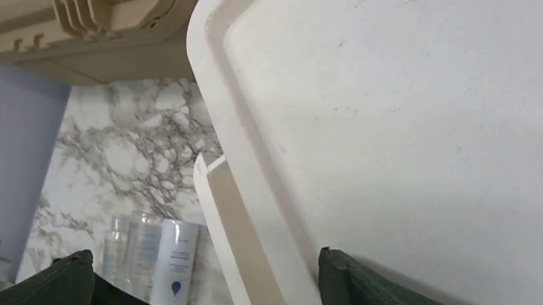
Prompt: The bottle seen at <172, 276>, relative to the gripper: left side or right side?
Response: left

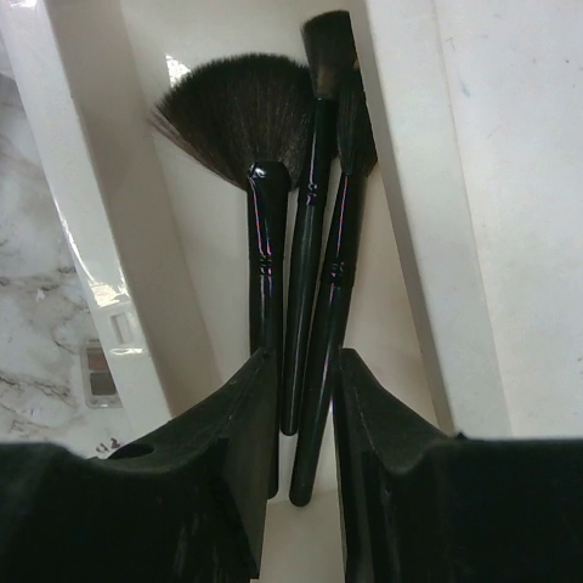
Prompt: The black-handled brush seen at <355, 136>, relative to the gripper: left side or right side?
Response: right

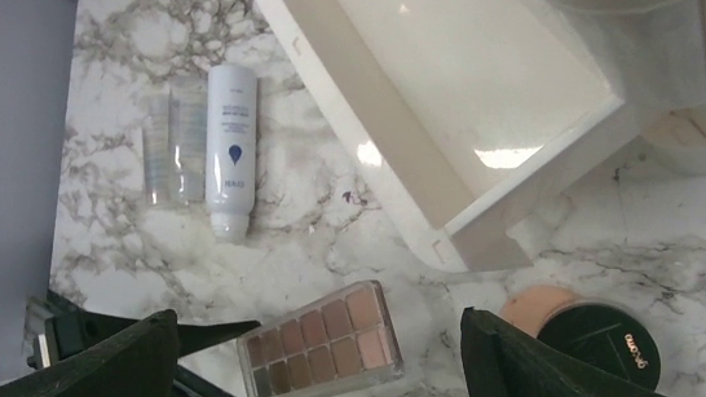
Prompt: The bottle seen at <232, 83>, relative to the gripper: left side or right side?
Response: left

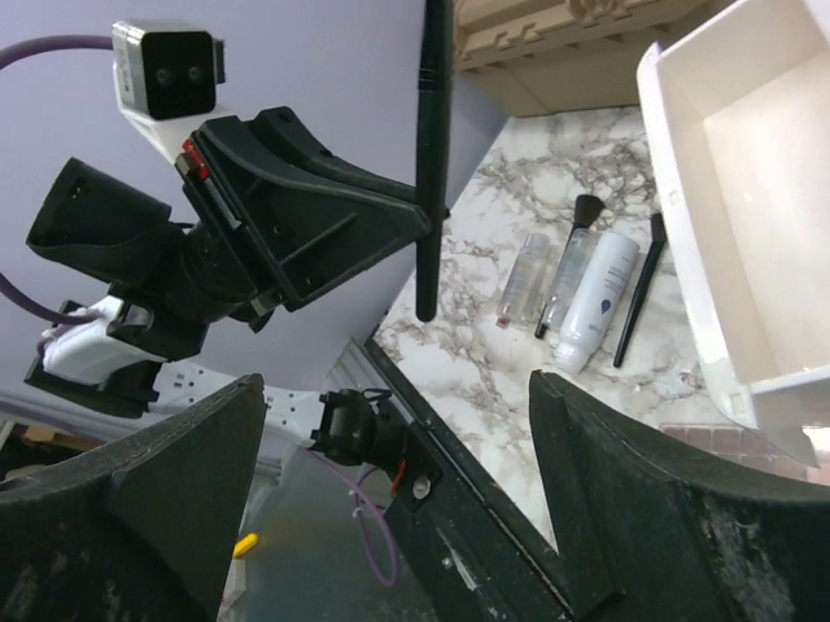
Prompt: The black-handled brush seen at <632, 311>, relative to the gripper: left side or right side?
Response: right

